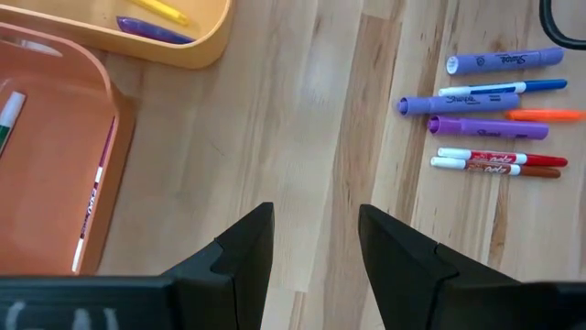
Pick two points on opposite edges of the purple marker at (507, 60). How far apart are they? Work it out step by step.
True size ≈ 12.2 cm
Opposite edges: (446, 66), (563, 55)
Size in the image = sqrt((563 - 446)^2 + (66 - 55)^2) = 118 px
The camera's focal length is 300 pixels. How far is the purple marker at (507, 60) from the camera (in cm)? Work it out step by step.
Depth = focal length * true size / size in the image = 300 * 12.2 / 118 = 31.0 cm
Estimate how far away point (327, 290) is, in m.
0.28
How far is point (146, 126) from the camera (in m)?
0.27
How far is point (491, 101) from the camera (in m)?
0.29
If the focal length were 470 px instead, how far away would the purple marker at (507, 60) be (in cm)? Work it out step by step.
Depth = focal length * true size / size in the image = 470 * 12.2 / 118 = 48.6 cm
